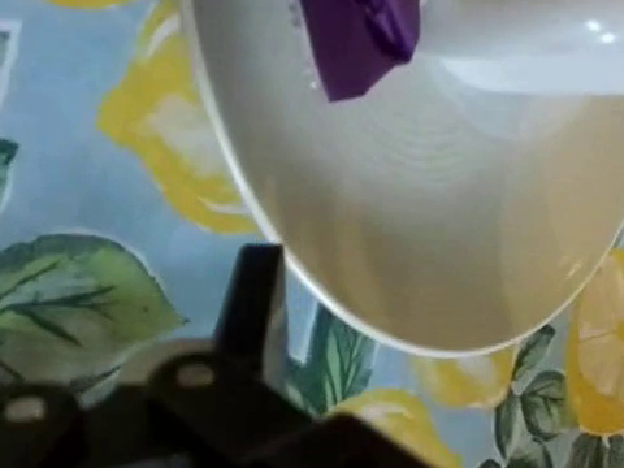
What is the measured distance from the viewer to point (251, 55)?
213mm

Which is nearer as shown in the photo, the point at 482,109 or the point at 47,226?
the point at 47,226

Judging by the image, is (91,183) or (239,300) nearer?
(239,300)

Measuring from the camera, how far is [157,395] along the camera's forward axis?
11.4 cm

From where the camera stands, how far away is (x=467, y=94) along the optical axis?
286mm

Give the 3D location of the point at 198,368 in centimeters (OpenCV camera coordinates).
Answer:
(-1.4, 1.6, 11.7)

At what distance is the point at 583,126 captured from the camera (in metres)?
0.319

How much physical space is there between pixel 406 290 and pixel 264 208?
0.062m

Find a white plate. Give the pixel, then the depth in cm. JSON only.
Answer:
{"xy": [428, 206], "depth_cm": 27.3}

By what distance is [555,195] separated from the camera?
12.16 inches

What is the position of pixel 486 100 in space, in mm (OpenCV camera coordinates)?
(55, -42, 292)

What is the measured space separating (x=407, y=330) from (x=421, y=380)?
0.057 metres

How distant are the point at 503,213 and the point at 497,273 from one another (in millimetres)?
22

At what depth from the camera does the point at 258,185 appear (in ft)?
0.664

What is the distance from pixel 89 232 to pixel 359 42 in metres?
0.072

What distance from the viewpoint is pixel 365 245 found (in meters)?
0.247

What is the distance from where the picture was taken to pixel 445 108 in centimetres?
27.9

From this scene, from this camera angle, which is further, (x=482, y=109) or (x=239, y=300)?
(x=482, y=109)
